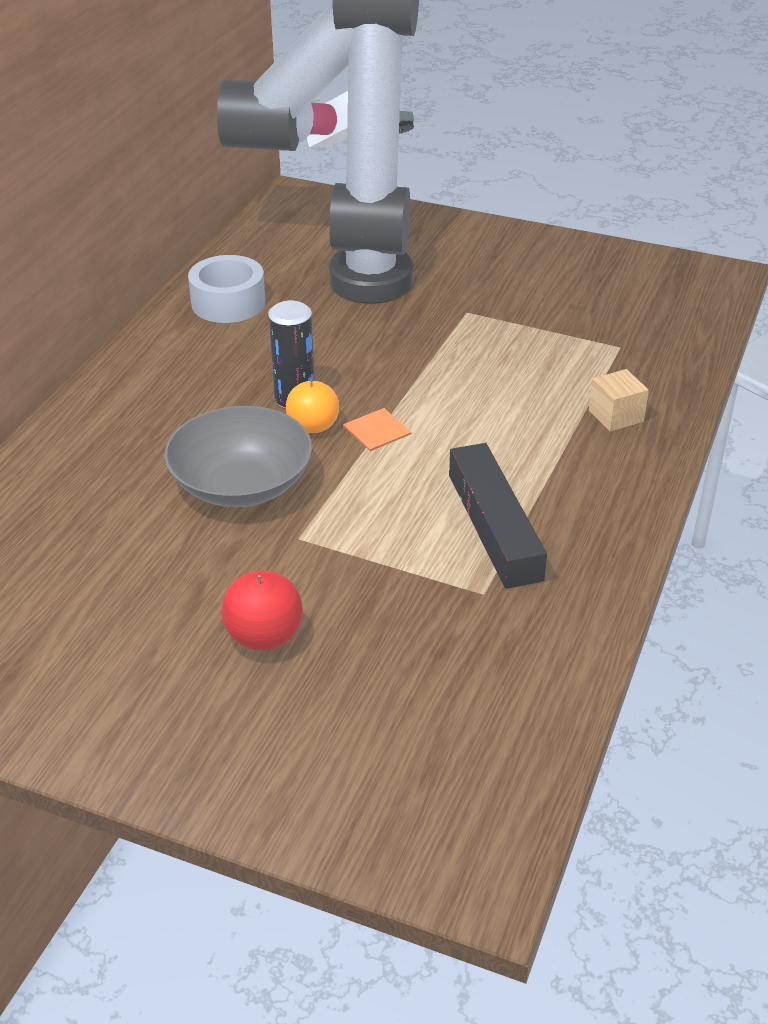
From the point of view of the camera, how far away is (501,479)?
1.482 metres

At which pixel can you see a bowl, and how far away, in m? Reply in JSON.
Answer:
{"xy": [238, 455], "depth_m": 1.578}

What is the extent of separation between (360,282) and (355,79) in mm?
273

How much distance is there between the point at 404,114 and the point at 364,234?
31.2 cm

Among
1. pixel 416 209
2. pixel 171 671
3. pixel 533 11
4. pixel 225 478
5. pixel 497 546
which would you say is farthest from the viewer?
pixel 533 11

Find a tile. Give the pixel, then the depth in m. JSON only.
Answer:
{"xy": [377, 429], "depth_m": 1.621}

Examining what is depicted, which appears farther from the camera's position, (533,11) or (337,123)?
(533,11)

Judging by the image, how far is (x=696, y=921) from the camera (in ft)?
6.853

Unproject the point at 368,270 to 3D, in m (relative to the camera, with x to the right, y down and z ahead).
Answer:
(-0.022, -0.343, 1.845)

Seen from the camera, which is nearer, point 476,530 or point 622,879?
point 476,530

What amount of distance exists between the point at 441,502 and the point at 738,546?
56.51 inches

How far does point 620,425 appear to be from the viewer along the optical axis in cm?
162.1

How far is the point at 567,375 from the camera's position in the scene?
1.715 meters

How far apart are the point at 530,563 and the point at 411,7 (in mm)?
767

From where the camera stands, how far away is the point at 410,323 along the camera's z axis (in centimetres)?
181.4

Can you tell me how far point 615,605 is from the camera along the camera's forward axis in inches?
54.60

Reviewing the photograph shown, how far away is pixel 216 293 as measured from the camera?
1787mm

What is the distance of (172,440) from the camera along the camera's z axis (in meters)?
1.529

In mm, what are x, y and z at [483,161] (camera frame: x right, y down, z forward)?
(321, -1131, 4189)
